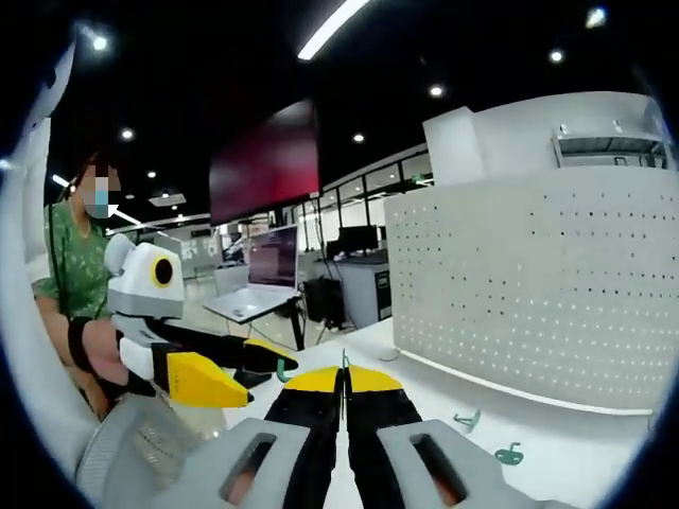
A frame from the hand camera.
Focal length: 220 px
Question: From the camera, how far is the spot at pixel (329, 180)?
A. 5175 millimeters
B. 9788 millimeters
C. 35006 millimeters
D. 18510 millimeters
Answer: A. 5175 millimeters

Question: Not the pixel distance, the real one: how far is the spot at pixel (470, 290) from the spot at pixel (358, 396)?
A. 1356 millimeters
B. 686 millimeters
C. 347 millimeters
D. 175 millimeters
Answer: C. 347 millimeters

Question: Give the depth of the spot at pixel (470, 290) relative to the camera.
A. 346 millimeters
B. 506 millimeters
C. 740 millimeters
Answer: A. 346 millimeters

